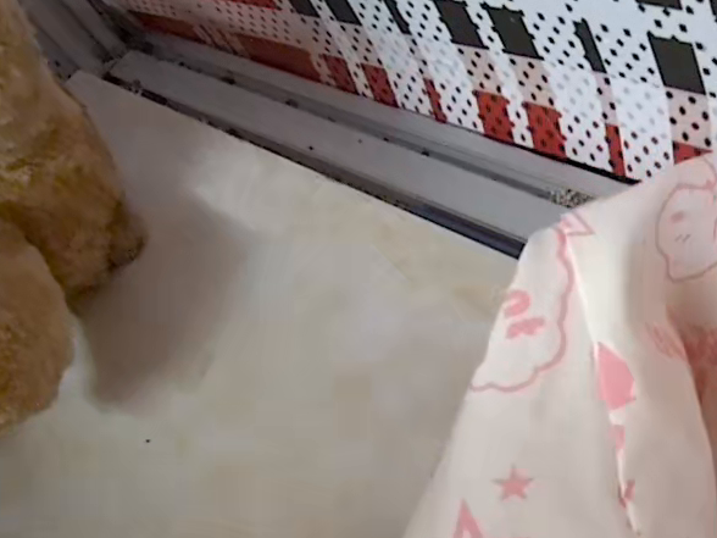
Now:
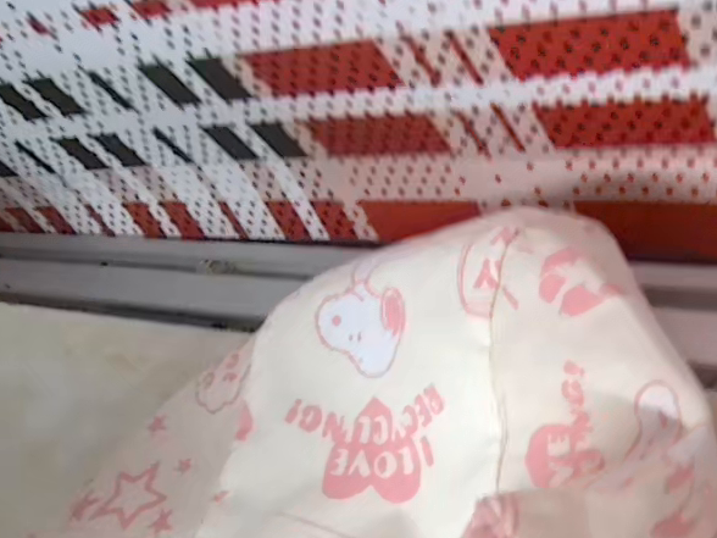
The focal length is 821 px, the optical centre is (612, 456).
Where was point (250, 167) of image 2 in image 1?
[687, 99]
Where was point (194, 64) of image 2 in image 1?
out of view
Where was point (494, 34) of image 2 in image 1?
out of view
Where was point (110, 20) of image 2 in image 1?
out of view
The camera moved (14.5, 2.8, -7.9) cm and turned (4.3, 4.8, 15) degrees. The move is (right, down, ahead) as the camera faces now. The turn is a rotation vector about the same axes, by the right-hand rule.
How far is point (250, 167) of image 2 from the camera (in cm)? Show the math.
Match in image 1: (687, 99)
Lens distortion: small, but non-square pixels can throw off triangulation
Depth by eye ≈ 39.0 cm
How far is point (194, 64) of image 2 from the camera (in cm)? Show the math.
Match in image 1: out of view, so can't triangulate
Depth by eye ≈ 33.1 cm
